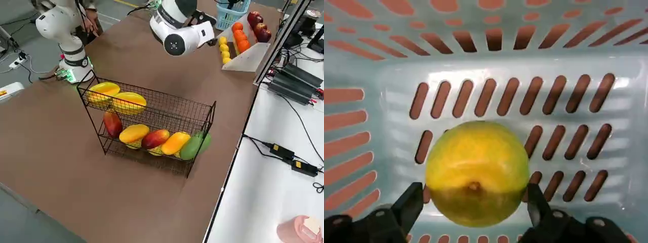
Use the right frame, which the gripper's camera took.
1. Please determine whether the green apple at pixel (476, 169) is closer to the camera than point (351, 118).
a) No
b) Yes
b
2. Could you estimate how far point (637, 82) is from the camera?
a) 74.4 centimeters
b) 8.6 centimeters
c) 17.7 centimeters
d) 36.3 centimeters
c
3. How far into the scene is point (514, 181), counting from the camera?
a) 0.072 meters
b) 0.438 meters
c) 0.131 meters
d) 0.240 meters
c
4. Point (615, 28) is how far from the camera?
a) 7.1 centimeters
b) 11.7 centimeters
b
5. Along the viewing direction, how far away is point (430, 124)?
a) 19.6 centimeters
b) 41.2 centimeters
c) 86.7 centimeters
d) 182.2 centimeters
a
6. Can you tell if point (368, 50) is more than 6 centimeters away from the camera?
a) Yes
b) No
a
